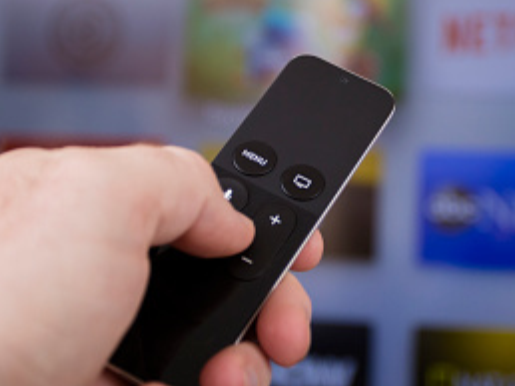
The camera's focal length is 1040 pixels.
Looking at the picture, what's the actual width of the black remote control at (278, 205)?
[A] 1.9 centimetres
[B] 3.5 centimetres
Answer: [B]
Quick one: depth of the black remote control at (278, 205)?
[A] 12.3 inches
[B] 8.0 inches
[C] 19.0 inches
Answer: [A]
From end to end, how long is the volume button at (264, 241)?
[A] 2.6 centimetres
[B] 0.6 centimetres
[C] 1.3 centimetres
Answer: [A]
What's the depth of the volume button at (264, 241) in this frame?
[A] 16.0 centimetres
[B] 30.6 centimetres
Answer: [B]
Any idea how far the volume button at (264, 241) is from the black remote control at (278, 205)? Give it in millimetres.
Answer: 13 millimetres
